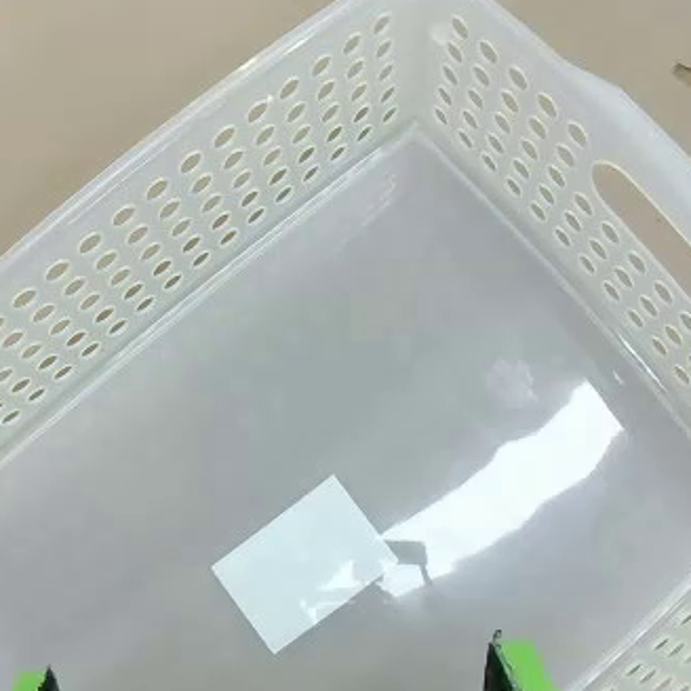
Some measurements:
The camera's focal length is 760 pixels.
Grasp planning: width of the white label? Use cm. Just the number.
3.5
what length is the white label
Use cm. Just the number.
5.0
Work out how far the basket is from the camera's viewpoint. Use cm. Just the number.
20.0
